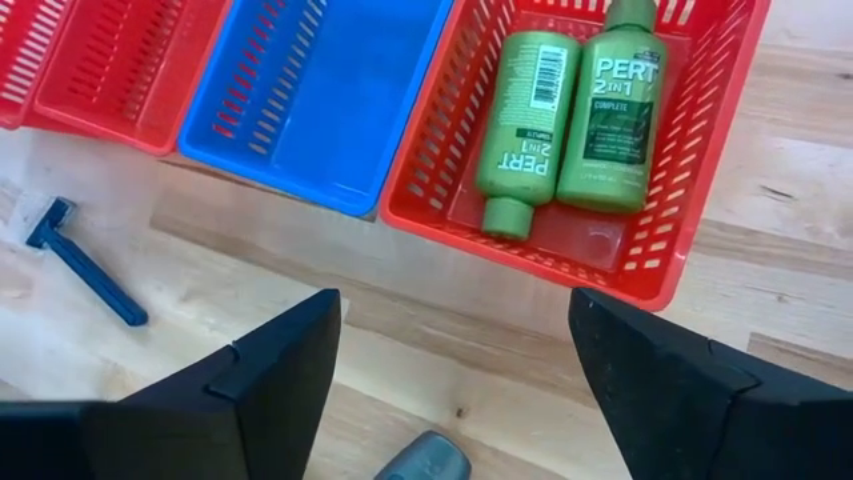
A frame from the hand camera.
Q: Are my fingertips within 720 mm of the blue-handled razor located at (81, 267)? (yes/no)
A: Yes.
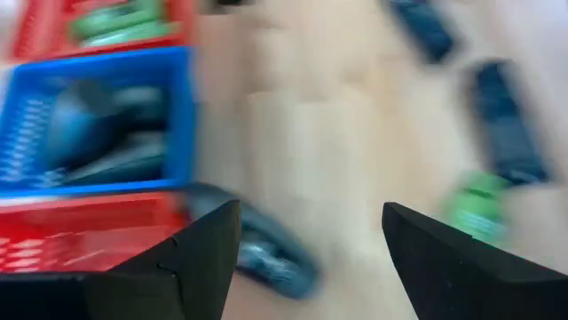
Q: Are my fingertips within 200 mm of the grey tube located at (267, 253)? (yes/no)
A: Yes.
